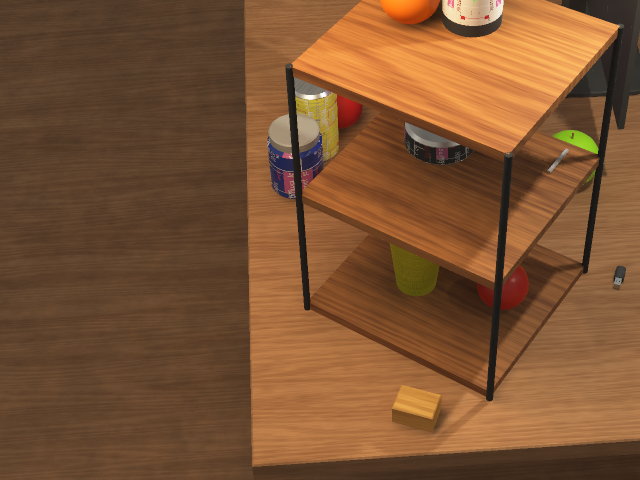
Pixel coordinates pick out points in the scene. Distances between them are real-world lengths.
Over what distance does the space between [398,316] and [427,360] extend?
0.254 feet

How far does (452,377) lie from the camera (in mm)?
1559

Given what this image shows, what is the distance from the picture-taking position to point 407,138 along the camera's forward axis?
153.8cm

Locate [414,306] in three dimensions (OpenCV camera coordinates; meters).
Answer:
(0.117, 0.082, 1.630)

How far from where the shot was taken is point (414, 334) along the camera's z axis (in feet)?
5.245

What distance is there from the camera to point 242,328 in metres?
2.466

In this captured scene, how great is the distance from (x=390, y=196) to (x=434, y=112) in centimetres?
20.4

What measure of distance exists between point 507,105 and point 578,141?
45.0 cm

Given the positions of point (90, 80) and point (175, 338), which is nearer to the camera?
point (175, 338)

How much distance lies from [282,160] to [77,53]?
1.480 meters

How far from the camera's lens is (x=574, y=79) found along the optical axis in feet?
4.415

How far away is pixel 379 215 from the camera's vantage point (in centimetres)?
148.1

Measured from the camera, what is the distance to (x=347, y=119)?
73.15 inches

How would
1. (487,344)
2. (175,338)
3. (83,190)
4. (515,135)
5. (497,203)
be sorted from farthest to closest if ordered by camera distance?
(83,190)
(175,338)
(487,344)
(497,203)
(515,135)

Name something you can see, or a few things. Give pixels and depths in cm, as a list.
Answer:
- block (416,408): 150.2 cm

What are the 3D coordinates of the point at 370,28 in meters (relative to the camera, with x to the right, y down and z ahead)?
(0.054, -0.228, 1.419)

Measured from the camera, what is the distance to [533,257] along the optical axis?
168.0cm

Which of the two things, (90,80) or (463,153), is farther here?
(90,80)
